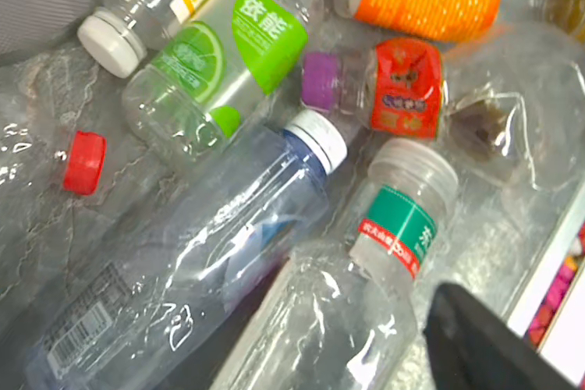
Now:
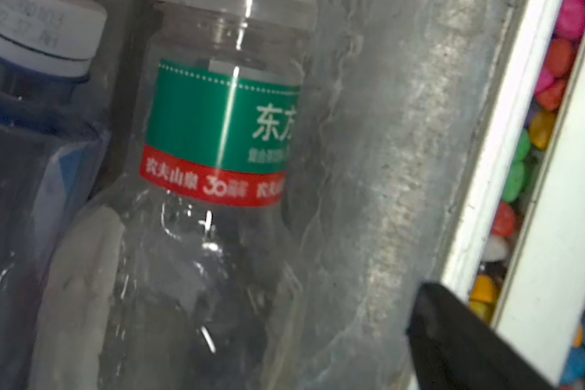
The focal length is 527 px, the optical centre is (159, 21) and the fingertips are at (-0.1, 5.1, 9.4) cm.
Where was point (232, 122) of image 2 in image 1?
[408, 226]
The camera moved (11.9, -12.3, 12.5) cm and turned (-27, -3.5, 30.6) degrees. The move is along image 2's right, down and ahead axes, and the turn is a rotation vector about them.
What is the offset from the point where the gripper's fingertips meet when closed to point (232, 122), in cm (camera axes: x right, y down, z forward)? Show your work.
Same point in image 1: (408, 226)
Lens distortion: small
With the camera's turn undone = (408, 226) rotated by (27, 3.5, -30.6) degrees = (451, -184)
Parallax in y = -184 − 122 = -306 px
Pixels from centre = -184 − 21 = -205 px
Depth = (focal length × move down − pixels from centre × move ahead) / parallax = (527 × (-12.3) − (-205) × 12.5) / (-306) = (-6482.1 − (-2562.5)) / (-306) = -3919.6 / (-306) = 12.8 cm
Right of the camera ≈ 1.8 cm
Down from the camera ≈ 2.3 cm
From the fingertips = (right, down, depth) − fingertips = (1.8, 2.3, 12.8) − (-0.1, 5.1, 9.4) = (1.9, -2.8, 3.4) cm
Would the fingertips close on that exact spot? no
